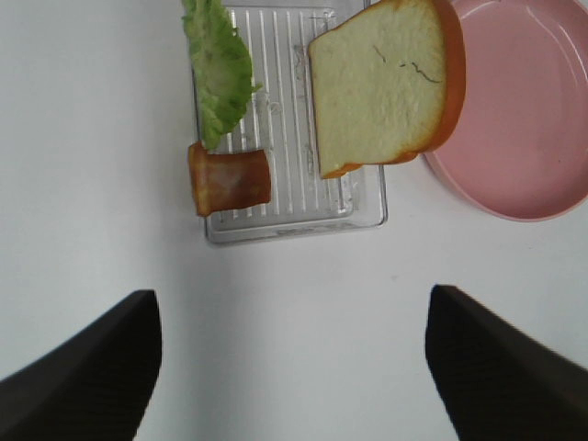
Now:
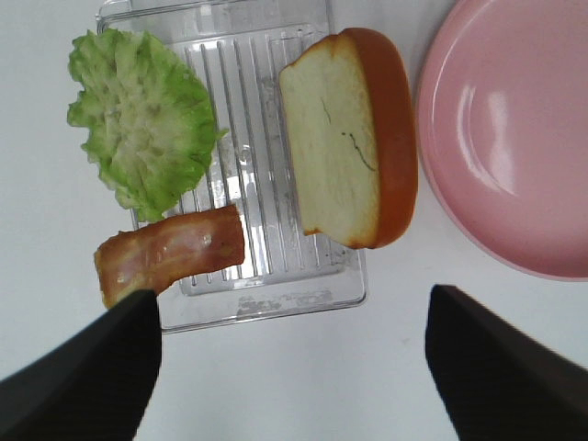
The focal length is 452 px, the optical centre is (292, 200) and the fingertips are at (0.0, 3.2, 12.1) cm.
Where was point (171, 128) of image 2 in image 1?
[218, 75]
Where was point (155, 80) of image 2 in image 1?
[210, 30]
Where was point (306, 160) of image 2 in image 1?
[340, 106]
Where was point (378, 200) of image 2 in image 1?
[441, 105]
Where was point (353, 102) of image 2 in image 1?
[418, 37]
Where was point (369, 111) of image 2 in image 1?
[439, 38]
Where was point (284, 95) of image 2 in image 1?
[316, 58]
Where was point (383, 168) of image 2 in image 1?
[448, 79]
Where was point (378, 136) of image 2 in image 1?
[446, 54]
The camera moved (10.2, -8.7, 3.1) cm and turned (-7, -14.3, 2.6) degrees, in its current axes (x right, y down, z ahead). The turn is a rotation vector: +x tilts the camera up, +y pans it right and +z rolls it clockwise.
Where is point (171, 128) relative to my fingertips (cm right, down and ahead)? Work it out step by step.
Match in image 1: (218, 75)
Lens distortion: small
Without the rotation = (218, 75) rotated by (7, 14.3, -2.6) degrees = (324, 16)
Disparity in x = 324 - 171 = 153 px
Pixels from centre = 324 - 292 = 32 px
Depth = (focal length * move right - pixels from centre * move ahead) / disparity = (452 * 10.2 - 32 * 3.1) / 153 = (4610.4 - 99.2) / 153 = 4511.2 / 153 = 29.5 cm
Right of the camera = (x - centre x) * depth / focal length = (171 - 292) * 29.5 / 452 = -7.9 cm
Down from the camera = (y - centre y) * depth / focal length = (128 - 200) * 29.5 / 452 = -4.7 cm
From the fingertips = (right, down, depth) - fingertips = (-7.9, -4.7, 29.5) - (0.0, 3.2, 12.1) = (-7.9, -7.9, 17.4) cm
Between the fingers? no
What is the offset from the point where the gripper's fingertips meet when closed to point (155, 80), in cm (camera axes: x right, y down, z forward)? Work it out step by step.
Match in image 1: (210, 30)
Lens distortion: small
Without the rotation = (210, 30) rotated by (7, 14.3, -2.6) degrees = (313, -32)
Disparity in x = 313 - 155 = 158 px
Pixels from centre = 313 - 292 = 21 px
Depth = (focal length * move right - pixels from centre * move ahead) / disparity = (452 * 10.2 - 21 * 3.1) / 158 = (4610.4 - 65.1) / 158 = 4545.3 / 158 = 28.8 cm
Right of the camera = (x - centre x) * depth / focal length = (155 - 292) * 28.8 / 452 = -8.7 cm
Down from the camera = (y - centre y) * depth / focal length = (80 - 200) * 28.8 / 452 = -7.6 cm
From the fingertips = (right, down, depth) - fingertips = (-8.7, -7.6, 28.8) - (0.0, 3.2, 12.1) = (-8.7, -10.8, 16.7) cm
Between the fingers? no
